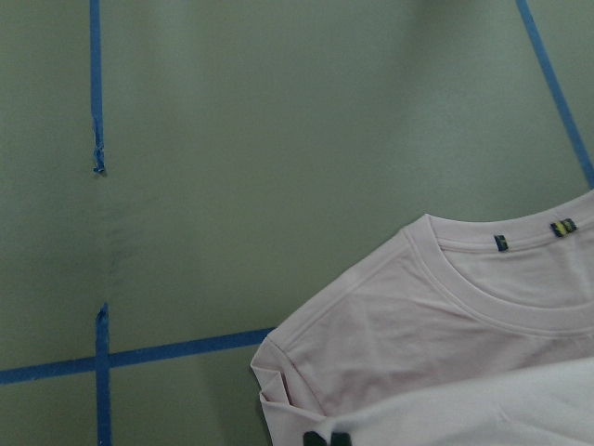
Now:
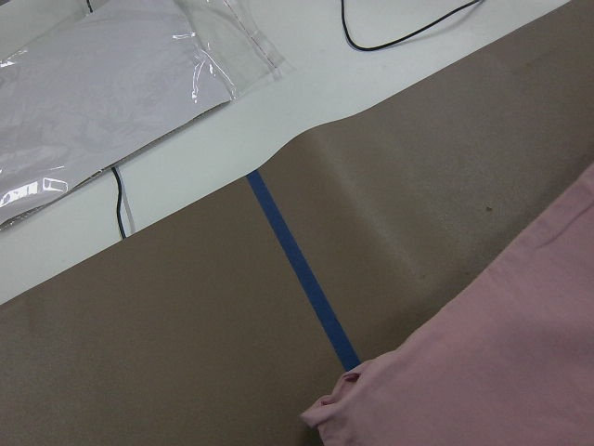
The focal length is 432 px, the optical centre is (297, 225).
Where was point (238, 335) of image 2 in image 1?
[37, 41]
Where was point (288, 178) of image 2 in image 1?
out of view
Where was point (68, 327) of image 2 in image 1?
out of view
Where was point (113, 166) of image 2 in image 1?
out of view
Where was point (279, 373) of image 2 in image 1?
[52, 69]
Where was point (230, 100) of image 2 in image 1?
out of view
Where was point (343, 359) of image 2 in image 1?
[94, 73]
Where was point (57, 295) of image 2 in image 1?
out of view
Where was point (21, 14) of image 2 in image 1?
out of view
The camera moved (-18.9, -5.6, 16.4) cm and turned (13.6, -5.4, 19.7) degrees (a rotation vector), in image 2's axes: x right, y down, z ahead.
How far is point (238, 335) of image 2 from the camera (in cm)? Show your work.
In image 1: (37, 41)
Lens distortion: small
Without the rotation = (37, 41) rotated by (-13.6, 5.4, -19.7) degrees = (74, 238)
Shift in x = 74 - 238 = -164 px
Pixels from centre = 74 - 297 = -223 px
Depth = (focal length * move right - pixels from centre * move ahead) / shift = (432 * (-18.9) - (-223) * 16.4) / (-164) = (-8164.8 - (-3657.2)) / (-164) = -4507.6 / (-164) = 27.5 cm
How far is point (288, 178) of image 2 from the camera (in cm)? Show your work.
In image 1: out of view, so can't triangulate
Estimated depth ≈ 31.5 cm
